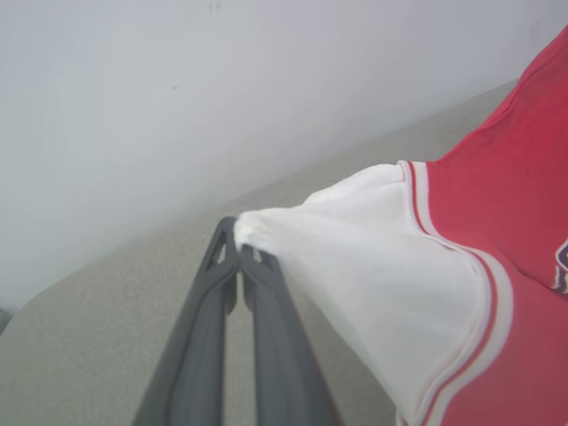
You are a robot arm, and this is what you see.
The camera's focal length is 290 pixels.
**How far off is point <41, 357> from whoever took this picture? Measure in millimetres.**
~293 millimetres

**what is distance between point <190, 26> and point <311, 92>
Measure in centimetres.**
~24.3 centimetres

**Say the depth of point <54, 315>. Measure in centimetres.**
~33.7 centimetres

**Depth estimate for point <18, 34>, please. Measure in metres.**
~0.365 metres

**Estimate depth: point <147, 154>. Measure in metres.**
~0.525 metres

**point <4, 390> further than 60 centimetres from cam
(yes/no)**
No

